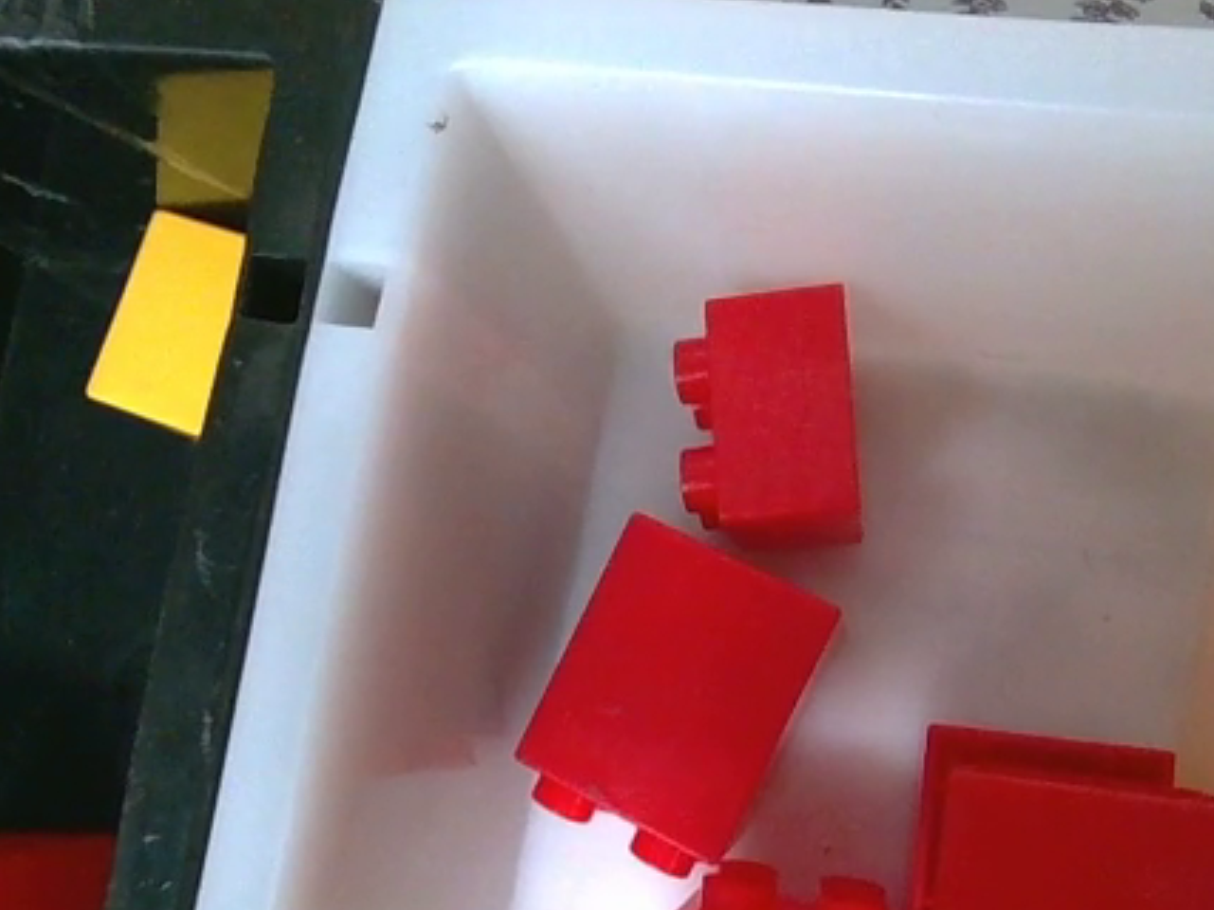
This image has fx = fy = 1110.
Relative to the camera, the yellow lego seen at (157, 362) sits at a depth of 6.7 in.
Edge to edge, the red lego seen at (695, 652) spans 1.2 in.
